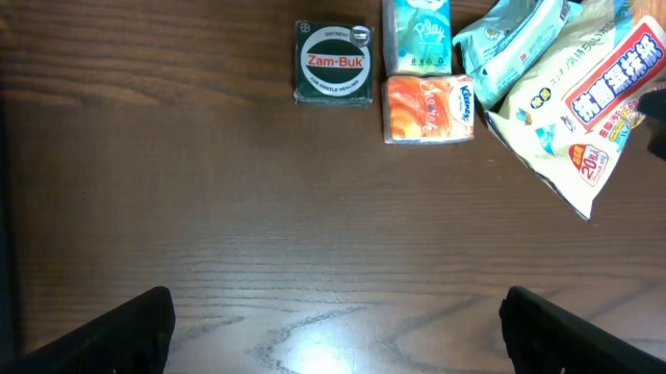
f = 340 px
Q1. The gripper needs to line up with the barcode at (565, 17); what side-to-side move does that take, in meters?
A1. Estimate: 0.19 meters to the right.

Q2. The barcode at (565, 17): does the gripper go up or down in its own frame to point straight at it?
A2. Go up.

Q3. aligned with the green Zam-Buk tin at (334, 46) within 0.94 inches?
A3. nope

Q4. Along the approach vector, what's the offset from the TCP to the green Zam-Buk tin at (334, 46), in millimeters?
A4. 221 millimeters.

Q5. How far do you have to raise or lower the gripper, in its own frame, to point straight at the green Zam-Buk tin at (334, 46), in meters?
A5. Move the gripper 0.06 meters up.

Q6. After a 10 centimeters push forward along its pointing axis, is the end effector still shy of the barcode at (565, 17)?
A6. yep

